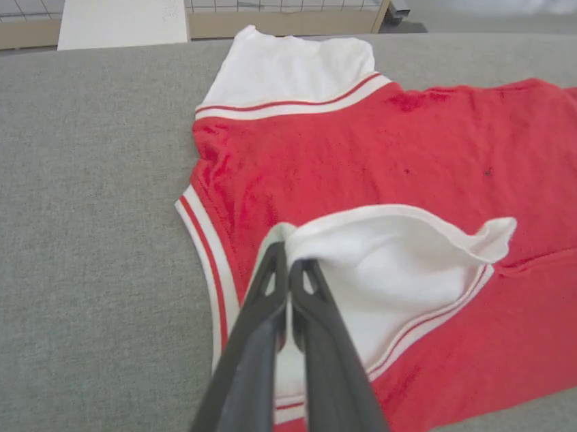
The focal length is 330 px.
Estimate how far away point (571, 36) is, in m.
0.373
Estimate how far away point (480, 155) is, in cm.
25.7
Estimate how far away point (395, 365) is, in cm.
18.6
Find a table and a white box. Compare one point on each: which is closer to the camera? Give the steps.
Table: at (11, 201), depth ≈ 21.2 cm
White box: at (124, 20), depth ≈ 61.2 cm
Depths: 21.2 < 61.2
Closer: table
